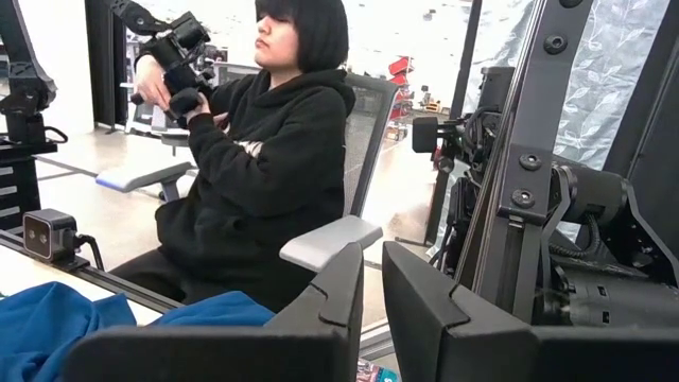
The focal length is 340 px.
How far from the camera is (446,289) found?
7.2cm

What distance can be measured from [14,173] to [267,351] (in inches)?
35.77

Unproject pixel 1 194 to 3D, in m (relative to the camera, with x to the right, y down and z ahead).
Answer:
(-0.662, 0.000, 0.661)

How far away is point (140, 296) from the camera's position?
1.122 feet

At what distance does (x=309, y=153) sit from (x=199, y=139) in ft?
0.590

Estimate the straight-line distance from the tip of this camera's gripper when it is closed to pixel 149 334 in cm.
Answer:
8.1

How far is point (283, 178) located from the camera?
54.0 centimetres

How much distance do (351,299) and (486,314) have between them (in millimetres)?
25

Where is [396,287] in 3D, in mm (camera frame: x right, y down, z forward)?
(13, 23, 86)

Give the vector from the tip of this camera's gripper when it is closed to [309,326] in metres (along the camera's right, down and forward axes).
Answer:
(-0.016, 0.003, -0.052)

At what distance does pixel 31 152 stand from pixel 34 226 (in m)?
0.465

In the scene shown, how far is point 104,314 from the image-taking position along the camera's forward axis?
0.878 ft

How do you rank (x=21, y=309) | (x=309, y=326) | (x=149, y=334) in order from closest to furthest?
(x=149, y=334)
(x=309, y=326)
(x=21, y=309)

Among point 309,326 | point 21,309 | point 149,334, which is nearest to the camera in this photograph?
point 149,334

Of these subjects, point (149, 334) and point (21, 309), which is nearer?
point (149, 334)

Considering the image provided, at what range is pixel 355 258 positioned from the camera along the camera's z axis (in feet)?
0.297

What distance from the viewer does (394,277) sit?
8.8 cm

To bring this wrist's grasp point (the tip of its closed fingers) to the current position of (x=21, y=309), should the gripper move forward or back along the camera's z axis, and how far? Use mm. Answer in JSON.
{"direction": "forward", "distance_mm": 148}

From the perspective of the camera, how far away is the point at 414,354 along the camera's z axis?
7.5 centimetres

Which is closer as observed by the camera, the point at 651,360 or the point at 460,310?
the point at 651,360

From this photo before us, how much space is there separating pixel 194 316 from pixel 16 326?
0.120 metres

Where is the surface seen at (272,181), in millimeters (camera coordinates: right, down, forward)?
(-110, -20, 537)

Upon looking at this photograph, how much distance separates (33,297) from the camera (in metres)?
0.263

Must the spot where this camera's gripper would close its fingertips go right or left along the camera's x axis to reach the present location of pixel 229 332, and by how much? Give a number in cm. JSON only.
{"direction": "left", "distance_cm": 2.1}

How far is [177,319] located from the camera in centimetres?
26.9

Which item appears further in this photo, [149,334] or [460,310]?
[460,310]
